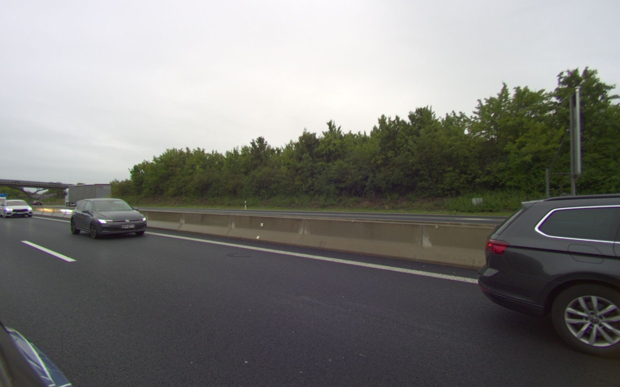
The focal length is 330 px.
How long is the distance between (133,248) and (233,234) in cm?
314

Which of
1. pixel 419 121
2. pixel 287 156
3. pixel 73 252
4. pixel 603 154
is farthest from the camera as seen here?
pixel 287 156

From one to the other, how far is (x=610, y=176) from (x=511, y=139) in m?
9.85

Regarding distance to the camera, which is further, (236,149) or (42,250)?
(236,149)

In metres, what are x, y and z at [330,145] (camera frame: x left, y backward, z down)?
(-2.58, -42.69, -5.94)

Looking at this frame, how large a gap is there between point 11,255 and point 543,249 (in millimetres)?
11710

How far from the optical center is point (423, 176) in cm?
3489

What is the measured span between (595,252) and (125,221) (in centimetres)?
1385

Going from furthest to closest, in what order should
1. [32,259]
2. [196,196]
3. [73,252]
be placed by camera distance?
[196,196] → [73,252] → [32,259]

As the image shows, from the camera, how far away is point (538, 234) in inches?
133

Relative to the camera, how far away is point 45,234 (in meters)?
14.1

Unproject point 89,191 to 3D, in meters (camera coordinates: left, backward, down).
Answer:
(37.35, -55.94, -0.32)

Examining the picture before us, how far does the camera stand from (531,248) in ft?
11.2

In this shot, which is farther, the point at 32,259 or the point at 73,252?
the point at 73,252

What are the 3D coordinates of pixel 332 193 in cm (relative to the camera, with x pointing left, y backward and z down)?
(-260, -3967, -5)

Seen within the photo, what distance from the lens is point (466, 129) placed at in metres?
32.0

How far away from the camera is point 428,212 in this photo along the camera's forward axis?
3117 centimetres

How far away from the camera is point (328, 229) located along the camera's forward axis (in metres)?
9.09

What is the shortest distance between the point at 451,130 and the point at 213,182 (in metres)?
37.2

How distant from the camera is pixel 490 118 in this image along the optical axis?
32792mm

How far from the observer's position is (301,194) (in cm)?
4260

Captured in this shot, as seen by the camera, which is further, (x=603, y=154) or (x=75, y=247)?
(x=603, y=154)

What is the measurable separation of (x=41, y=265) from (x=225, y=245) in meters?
4.48
